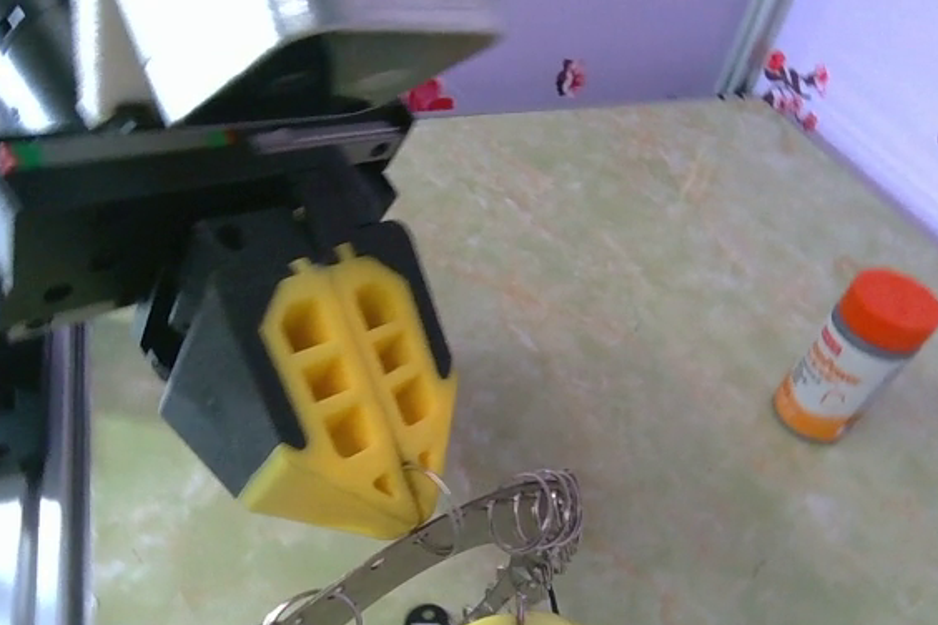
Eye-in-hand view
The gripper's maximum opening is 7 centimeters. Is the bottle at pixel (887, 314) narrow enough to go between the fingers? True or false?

true

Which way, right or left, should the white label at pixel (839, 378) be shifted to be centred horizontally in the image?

left

